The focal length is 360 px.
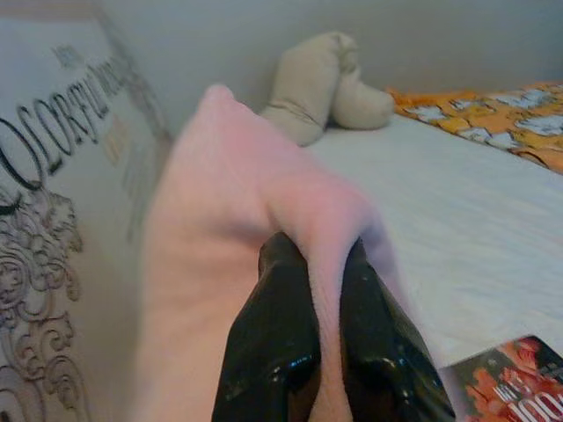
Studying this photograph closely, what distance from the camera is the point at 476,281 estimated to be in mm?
493

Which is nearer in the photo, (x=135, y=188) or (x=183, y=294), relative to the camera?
(x=183, y=294)

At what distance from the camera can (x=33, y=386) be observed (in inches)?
8.05

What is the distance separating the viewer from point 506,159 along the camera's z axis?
822mm

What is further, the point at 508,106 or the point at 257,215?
the point at 508,106

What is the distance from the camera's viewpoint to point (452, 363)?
38.1 centimetres

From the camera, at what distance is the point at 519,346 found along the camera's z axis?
0.39 meters

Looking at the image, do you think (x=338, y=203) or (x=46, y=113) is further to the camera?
(x=46, y=113)

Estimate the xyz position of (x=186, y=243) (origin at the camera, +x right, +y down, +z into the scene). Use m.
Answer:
(-0.038, 0.013, 0.141)

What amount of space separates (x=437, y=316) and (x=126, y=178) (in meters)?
0.48

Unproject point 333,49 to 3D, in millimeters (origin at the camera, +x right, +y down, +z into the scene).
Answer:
(145, -469, 1025)

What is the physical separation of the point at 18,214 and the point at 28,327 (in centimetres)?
8.2

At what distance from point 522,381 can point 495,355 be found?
0.04 metres

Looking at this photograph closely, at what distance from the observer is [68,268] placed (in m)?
0.29

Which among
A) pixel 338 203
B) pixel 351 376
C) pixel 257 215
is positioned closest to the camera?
pixel 351 376

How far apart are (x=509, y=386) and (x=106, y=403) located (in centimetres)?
36.4

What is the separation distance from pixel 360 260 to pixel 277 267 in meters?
0.02

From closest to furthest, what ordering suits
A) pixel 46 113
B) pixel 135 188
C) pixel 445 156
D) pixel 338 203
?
pixel 338 203, pixel 46 113, pixel 135 188, pixel 445 156

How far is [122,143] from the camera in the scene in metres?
0.59

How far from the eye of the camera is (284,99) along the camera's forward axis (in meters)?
1.03

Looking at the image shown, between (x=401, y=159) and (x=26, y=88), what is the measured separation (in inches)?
30.00

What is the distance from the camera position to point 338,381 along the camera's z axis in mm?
61

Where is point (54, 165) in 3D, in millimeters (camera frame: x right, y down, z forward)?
(-214, -43, 331)
